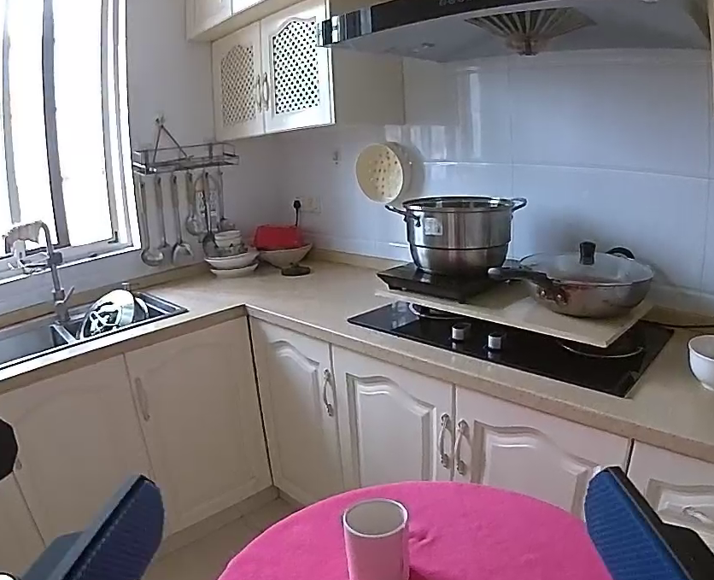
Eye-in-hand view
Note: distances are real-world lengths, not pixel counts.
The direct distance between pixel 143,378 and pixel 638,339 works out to 1.32 metres.
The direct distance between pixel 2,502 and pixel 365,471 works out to 1.05 metres.
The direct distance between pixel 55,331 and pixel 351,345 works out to 1.03 metres.
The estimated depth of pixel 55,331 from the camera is 1.56 metres.
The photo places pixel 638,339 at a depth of 1.10 metres.
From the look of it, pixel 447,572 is 0.62 metres from the camera.
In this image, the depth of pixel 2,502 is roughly 1.13 metres.
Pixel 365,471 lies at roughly 1.41 metres from the camera.
